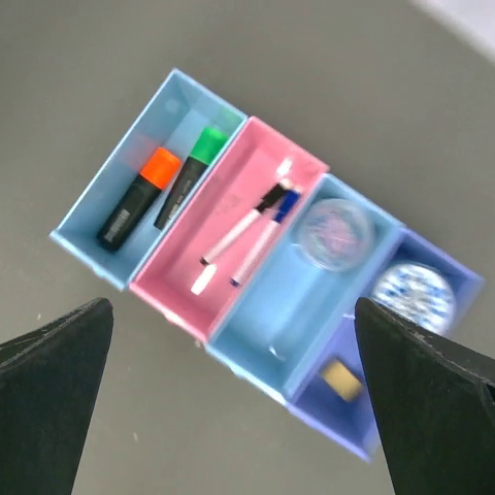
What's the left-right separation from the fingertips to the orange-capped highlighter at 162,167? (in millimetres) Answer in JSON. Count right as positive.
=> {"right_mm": -70}
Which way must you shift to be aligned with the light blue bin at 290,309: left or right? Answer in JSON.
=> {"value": "right"}
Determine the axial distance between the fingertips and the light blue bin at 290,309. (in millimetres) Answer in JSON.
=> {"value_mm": 122}
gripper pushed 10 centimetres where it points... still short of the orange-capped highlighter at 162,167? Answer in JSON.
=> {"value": true}
